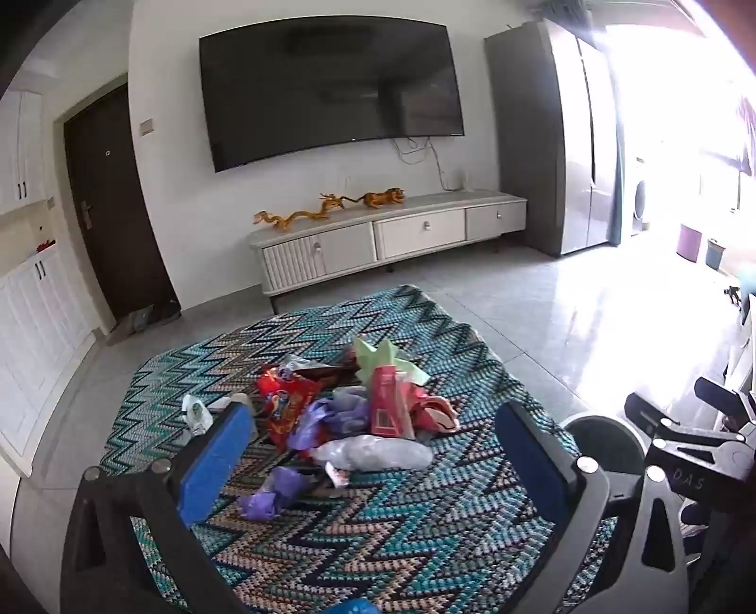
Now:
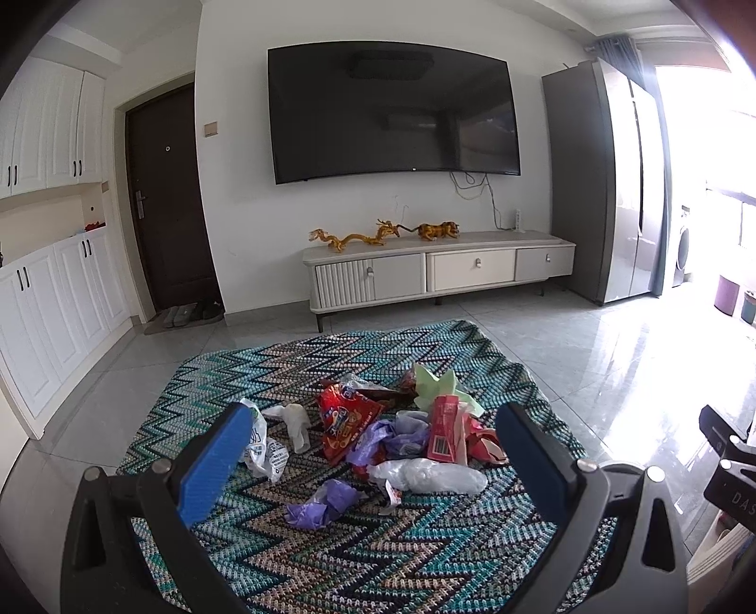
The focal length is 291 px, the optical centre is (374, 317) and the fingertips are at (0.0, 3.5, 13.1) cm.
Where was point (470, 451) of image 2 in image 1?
[416, 422]
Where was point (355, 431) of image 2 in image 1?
[298, 414]
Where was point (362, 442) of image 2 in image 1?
[302, 424]
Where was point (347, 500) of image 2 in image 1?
[295, 487]
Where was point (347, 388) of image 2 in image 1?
[285, 370]
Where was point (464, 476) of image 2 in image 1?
[407, 450]
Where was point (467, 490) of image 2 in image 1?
[413, 465]
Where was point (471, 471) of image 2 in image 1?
[413, 444]
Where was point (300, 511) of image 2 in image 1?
[249, 503]
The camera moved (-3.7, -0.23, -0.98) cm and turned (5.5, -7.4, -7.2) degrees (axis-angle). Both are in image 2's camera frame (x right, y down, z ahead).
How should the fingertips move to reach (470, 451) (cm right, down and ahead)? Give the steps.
Match in image 1: (416, 422)
Lens distortion: too large to triangulate
Estimated depth ~ 26.3 cm
Right of the camera ~ 9.8 cm
Down from the camera ~ 13.6 cm
From the fingertips = (right, down, depth) - fingertips = (9.8, 13.6, 26.3) - (0.0, 3.5, 13.1) = (9.8, 10.1, 13.2) cm
Between the fingers? no
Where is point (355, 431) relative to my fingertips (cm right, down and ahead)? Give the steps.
Match in image 1: (298, 414)
Lens distortion: too large to triangulate
Estimated depth ~ 30.0 cm
Right of the camera ~ -2.0 cm
Down from the camera ~ 12.5 cm
From the fingertips = (right, down, depth) - fingertips = (-2.0, 12.5, 30.0) - (0.0, 3.5, 13.1) = (-2.0, 9.0, 16.9) cm
Between the fingers? no
